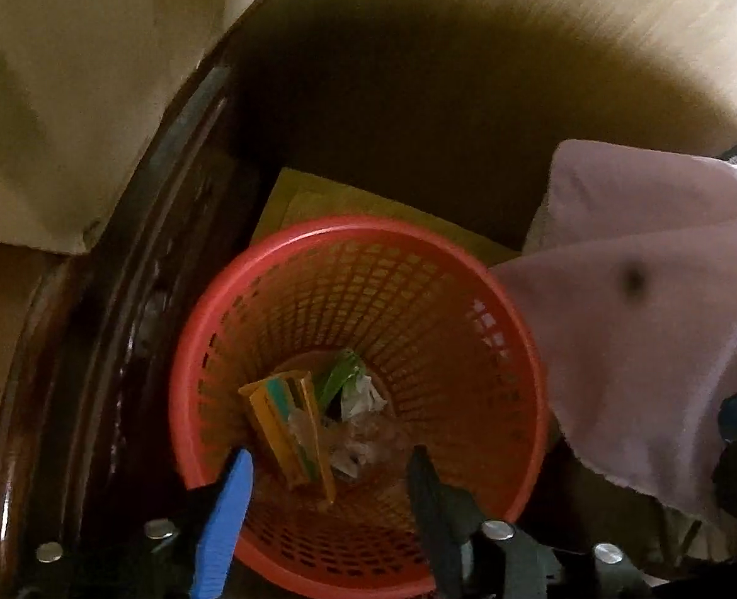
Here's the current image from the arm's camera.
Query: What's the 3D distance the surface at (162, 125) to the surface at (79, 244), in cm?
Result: 10.8 cm.
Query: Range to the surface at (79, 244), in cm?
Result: 9.0 cm.
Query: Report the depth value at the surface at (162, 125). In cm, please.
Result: 16.6 cm.
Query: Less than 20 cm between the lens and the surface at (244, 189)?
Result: Nope.
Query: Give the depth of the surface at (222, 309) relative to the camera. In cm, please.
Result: 19.7 cm.
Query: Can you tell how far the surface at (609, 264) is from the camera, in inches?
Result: 7.9 in.
